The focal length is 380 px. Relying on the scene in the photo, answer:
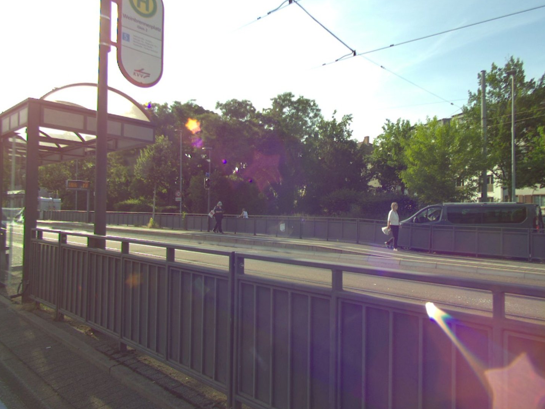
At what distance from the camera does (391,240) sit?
13.4 meters

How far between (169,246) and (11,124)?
10.8 metres

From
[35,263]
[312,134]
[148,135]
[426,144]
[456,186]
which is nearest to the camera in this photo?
[148,135]

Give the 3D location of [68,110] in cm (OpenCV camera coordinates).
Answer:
(-285, -128, 528)

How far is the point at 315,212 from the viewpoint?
32.8 metres

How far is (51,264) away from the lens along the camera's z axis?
8.03 meters

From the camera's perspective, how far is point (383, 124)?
35163 millimetres

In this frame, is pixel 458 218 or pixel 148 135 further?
pixel 458 218

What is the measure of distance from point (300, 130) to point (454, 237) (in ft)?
61.1

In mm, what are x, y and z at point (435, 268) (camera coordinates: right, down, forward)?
(4324, 1645, 10068)

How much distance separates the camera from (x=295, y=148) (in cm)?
3042

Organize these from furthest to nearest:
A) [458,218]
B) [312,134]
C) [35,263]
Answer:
[312,134] > [458,218] > [35,263]

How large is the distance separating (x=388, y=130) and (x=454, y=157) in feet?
28.8

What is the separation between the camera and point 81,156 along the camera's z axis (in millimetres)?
8029

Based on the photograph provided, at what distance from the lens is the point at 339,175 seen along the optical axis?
33253 mm

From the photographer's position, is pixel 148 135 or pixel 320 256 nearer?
pixel 148 135

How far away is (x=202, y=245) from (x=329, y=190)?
18.2 meters

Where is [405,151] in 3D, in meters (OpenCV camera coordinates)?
(11.02, -4.26, 31.21)

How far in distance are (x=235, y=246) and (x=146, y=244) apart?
14.0 ft

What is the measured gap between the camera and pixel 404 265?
10.7 m

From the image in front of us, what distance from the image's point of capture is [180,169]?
4344 cm

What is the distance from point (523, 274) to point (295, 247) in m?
6.86

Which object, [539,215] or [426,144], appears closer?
[539,215]
